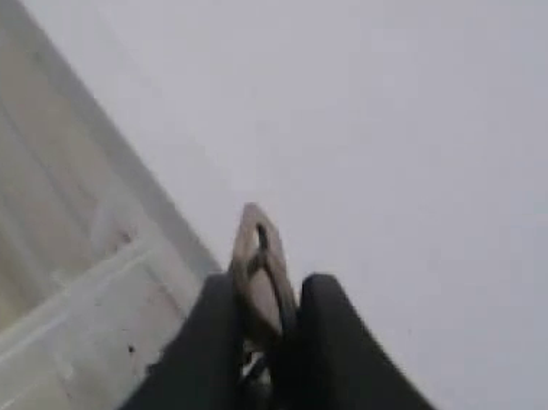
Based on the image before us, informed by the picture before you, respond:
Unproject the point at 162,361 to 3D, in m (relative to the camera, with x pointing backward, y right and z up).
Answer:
(-0.090, -0.014, -0.019)

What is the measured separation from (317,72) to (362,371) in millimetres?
184

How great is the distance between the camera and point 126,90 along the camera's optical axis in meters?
0.217

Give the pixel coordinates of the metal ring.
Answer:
(259, 250)

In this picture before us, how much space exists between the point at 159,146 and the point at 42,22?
55mm

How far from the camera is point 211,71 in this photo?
24.4 centimetres

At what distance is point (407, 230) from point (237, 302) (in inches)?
5.54

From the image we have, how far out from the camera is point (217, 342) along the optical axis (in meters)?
0.095

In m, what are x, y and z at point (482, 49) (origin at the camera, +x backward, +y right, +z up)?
(-0.296, 0.088, 0.066)

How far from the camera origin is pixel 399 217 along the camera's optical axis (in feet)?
0.801

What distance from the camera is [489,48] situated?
0.979 feet

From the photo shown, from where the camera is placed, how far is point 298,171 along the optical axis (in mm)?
239

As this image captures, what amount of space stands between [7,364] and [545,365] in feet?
0.903

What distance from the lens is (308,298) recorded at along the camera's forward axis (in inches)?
4.30

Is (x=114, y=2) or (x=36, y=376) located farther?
(x=36, y=376)

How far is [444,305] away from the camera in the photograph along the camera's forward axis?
0.234m

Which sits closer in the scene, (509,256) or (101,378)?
(509,256)

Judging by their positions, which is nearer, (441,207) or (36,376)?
(441,207)
